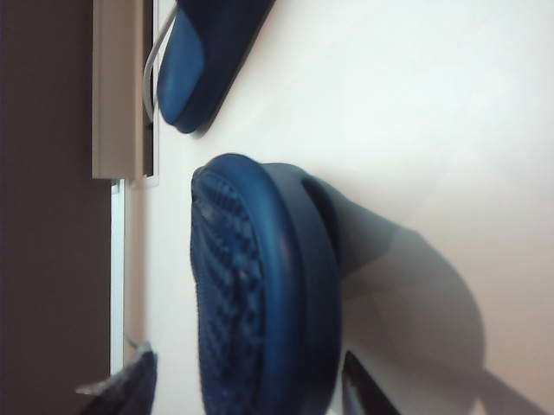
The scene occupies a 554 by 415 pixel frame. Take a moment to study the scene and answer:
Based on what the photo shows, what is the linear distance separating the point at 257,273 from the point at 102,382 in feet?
1.879

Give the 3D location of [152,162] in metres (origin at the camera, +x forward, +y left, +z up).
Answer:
(0.514, 0.172, 0.060)

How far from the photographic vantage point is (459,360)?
171 millimetres

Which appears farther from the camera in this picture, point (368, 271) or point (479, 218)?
point (368, 271)

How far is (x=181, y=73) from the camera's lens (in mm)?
343

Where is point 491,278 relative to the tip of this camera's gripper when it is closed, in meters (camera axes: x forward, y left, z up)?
(0.065, -0.093, 0.009)

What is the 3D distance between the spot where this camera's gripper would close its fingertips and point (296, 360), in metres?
0.014

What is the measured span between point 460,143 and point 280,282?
10.6 centimetres

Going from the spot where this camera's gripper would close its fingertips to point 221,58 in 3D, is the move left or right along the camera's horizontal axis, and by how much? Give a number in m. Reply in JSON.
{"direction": "left", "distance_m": 0.041}

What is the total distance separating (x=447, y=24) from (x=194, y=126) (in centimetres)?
25.0

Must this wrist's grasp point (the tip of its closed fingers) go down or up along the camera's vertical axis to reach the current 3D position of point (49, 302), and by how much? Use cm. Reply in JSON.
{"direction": "down", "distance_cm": 8.9}

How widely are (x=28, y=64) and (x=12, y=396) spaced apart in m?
0.433

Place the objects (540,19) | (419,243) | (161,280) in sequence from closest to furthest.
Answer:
(540,19), (419,243), (161,280)

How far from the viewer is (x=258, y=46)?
302mm

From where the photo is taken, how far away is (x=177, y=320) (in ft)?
1.448

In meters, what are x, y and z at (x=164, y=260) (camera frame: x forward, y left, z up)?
(0.475, 0.144, -0.063)

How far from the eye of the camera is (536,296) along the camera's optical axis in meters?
0.147

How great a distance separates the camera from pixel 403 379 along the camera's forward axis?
0.194 meters

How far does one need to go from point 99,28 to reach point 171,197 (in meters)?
0.285

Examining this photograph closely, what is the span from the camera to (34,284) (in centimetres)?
52.2

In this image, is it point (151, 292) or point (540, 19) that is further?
point (151, 292)

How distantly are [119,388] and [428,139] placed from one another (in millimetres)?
159

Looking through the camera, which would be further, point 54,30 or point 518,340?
point 54,30

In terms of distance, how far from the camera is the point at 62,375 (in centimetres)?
54.4

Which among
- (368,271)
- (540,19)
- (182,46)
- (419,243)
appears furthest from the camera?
(182,46)

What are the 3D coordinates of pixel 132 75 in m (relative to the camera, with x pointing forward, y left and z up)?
(0.572, 0.221, 0.193)

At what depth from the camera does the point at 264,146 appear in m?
0.295
